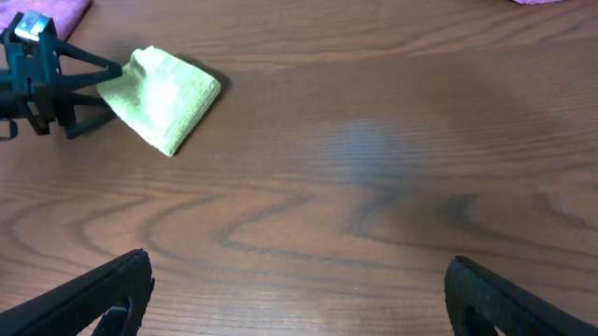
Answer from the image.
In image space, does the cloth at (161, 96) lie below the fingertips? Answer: no
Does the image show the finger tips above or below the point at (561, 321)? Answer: above
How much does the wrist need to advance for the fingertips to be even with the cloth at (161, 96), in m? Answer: 0.30
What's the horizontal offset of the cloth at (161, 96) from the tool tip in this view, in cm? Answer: left by 17
